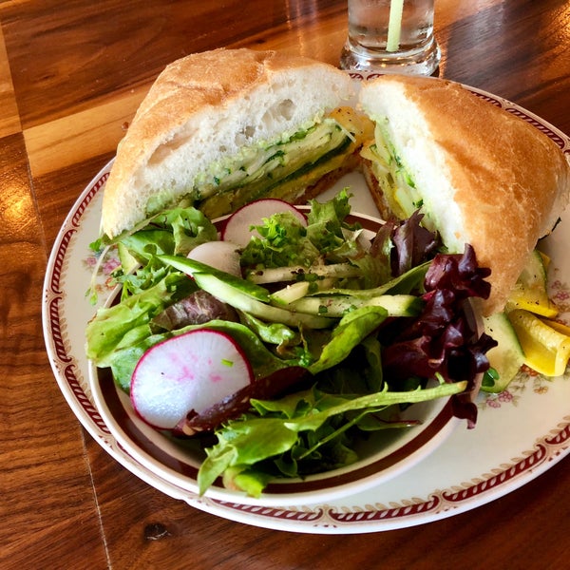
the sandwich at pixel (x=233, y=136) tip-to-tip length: 4 inches
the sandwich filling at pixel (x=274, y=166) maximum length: 4 inches
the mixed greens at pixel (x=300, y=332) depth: 13 inches
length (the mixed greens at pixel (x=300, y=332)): 5 inches
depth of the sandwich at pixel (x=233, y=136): 17 inches
